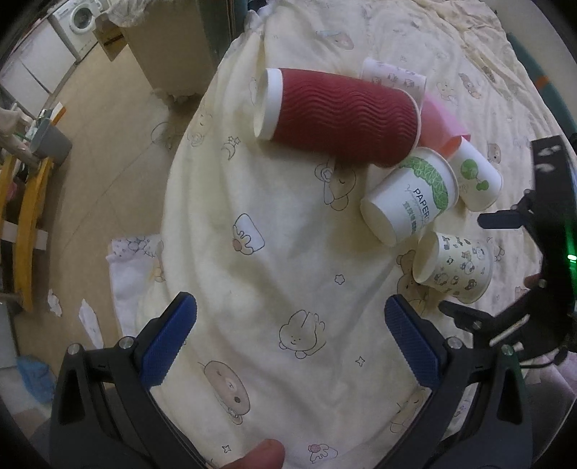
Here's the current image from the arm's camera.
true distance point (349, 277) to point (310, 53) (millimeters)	259
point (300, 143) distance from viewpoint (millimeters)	164
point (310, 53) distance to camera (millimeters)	205
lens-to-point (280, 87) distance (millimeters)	127
